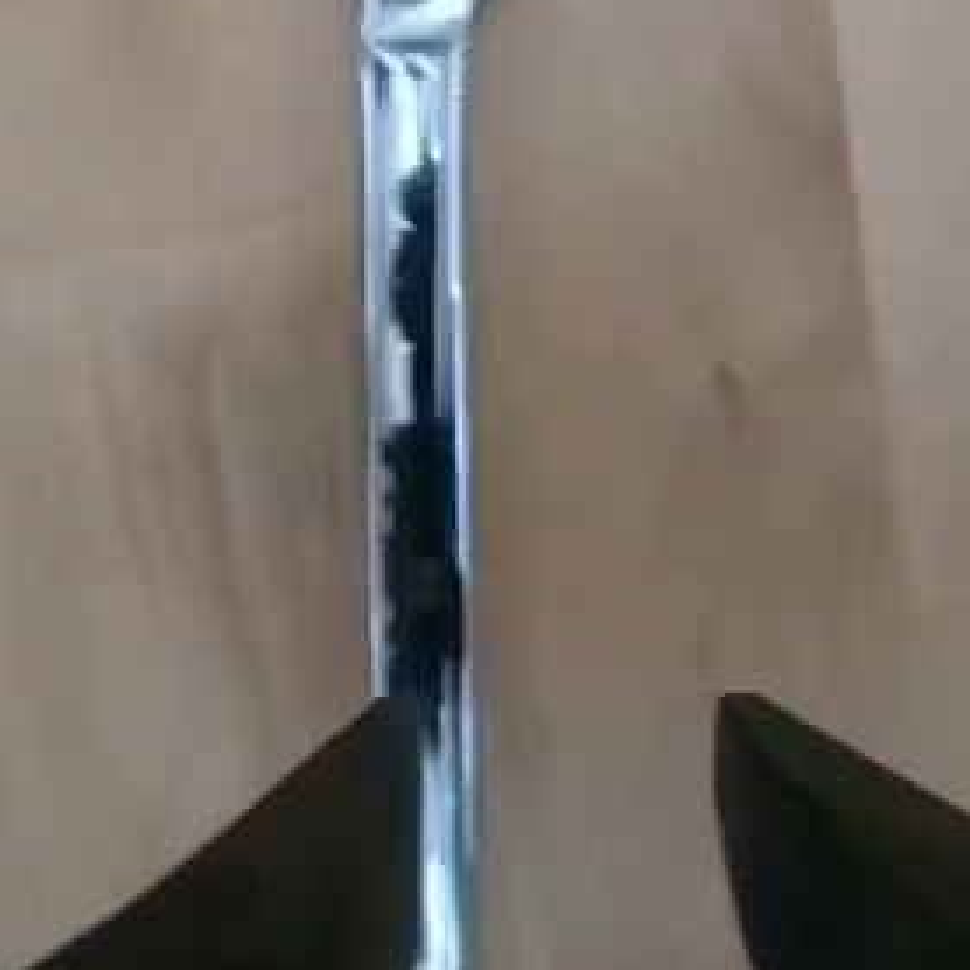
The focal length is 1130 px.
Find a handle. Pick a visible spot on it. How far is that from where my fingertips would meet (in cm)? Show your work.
Where the fingertips would meet: at (558, 740), depth ≈ 10.9 cm
Handle: at (418, 75), depth ≈ 11.0 cm
Forward = object depth − fingertip depth = 11.0 − 10.9 = 0.1 cm
Right of the fingertips ≈ -1.4 cm
Down from the fingertips ≈ -6.5 cm
Straight-line distance = √(forward² + right² + down²) = √(0.1² + (-1.4)² + (-6.5)²) = 6.6 cm
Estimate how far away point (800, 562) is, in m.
0.119
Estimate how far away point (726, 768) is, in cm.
10.4
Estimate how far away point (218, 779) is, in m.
0.128
